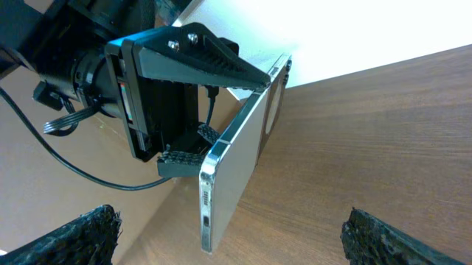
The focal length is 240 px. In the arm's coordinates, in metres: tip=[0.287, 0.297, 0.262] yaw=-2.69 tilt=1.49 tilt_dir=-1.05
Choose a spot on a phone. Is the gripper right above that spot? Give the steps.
Phone: at (230, 162)
Where the gripper would land: below the image
Offset right in the image ≈ 0.003 m
Offset up in the image ≈ 0.029 m
Image right, in the arm's axes = (cos(yaw), sin(yaw)) = (cos(-2.69), sin(-2.69)) = (-0.900, -0.436)
Image up, in the arm's axes = (-sin(yaw), cos(yaw)) = (0.436, -0.900)
Move = offset right · image right + offset up · image up = 0.003 · (-0.900, -0.436) + 0.029 · (0.436, -0.900) = (0.010, -0.027) m
New position = tip + move = (0.287, 0.297) + (0.010, -0.027) = (0.297, 0.270) m
Distance to move = √(0.010² + (-0.027)²) = 0.029 m
Lined up (within 0.02 m)? 0.029 ≥ 0.02, so no
